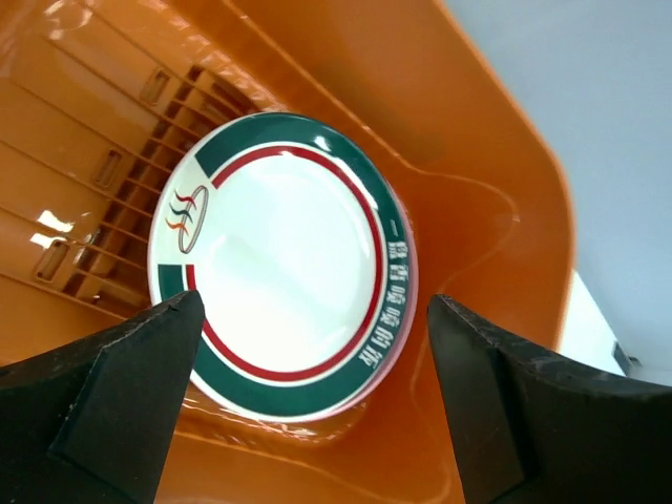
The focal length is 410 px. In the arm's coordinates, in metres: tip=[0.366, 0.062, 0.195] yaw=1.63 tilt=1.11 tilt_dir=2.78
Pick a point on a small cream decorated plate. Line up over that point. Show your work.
Small cream decorated plate: at (278, 221)
Where the gripper would land: (170, 295)
Error right in the image ≈ 0.058 m
Error up in the image ≈ 0.050 m
Image right, in the arm's axes = (cos(yaw), sin(yaw)) = (cos(1.63), sin(1.63)) = (-0.059, 0.998)
Image up, in the arm's axes = (-sin(yaw), cos(yaw)) = (-0.998, -0.059)
Move = error right × image right + error up × image up = 0.058 × (-0.059, 0.998) + 0.050 × (-0.998, -0.059) = (-0.053, 0.055) m
Target = tip + move = (0.366, 0.062) + (-0.053, 0.055) = (0.313, 0.117) m
Length of the move = √((-0.053)² + 0.055²) = 0.076 m
Lined up to begin with (within 0.02 m)? 0.076 ≥ 0.02, so no
